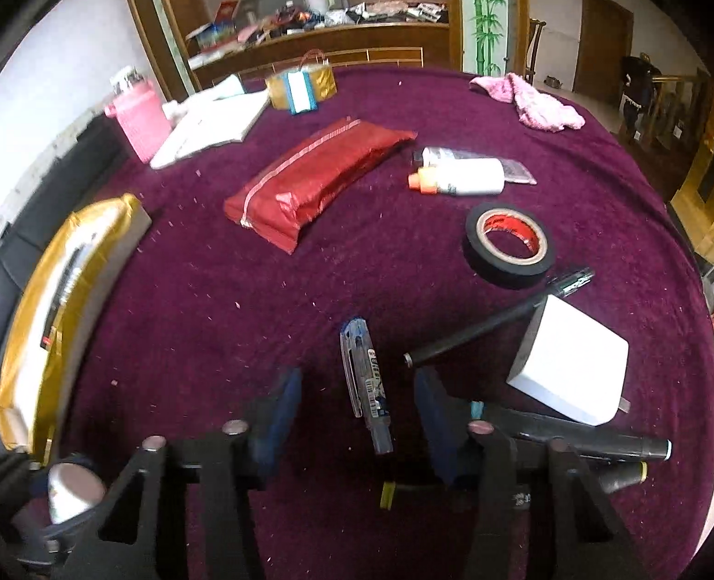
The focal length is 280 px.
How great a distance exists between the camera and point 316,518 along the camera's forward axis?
97 millimetres

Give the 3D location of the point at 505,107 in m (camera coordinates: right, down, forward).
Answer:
(0.216, -0.268, 0.307)

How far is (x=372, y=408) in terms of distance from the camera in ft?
0.388

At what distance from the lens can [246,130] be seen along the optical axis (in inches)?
12.52

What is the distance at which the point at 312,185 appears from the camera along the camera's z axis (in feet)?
0.629

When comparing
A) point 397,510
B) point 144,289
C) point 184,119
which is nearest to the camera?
point 397,510

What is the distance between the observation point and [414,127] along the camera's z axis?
0.271 metres

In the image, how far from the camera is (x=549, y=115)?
253 millimetres

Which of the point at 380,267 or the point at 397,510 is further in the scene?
the point at 380,267

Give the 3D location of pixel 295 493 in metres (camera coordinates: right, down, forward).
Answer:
(-0.028, 0.094, 0.104)

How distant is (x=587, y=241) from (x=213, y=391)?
276mm

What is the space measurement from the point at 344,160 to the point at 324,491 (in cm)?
21.7

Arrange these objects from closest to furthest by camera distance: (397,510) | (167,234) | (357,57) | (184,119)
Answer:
(397,510), (167,234), (184,119), (357,57)

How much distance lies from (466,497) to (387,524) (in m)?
0.037

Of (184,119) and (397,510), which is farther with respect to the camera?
(184,119)

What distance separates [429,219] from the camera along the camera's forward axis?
187 millimetres

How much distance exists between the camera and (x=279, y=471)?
111 mm

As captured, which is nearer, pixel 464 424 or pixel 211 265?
pixel 464 424

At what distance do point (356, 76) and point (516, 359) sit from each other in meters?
0.538

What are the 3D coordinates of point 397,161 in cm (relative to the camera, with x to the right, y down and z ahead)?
(3.6, -11.4, 23.2)

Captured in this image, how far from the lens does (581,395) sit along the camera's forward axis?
0.288ft

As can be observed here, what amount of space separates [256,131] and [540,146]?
35.2cm

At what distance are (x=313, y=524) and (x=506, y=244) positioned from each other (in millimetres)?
197
